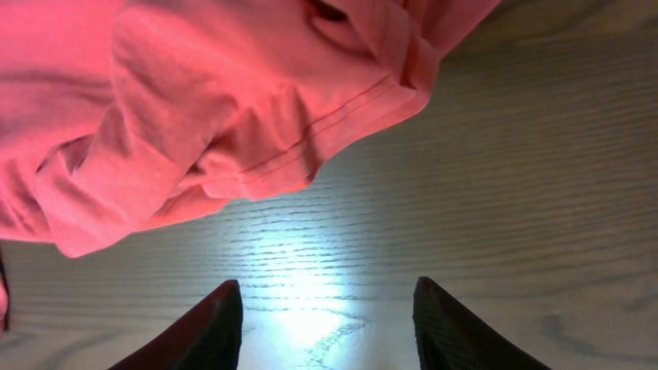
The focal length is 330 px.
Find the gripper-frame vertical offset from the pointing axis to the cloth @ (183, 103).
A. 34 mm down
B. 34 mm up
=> B
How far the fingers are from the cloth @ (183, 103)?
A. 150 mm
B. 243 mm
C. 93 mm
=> A
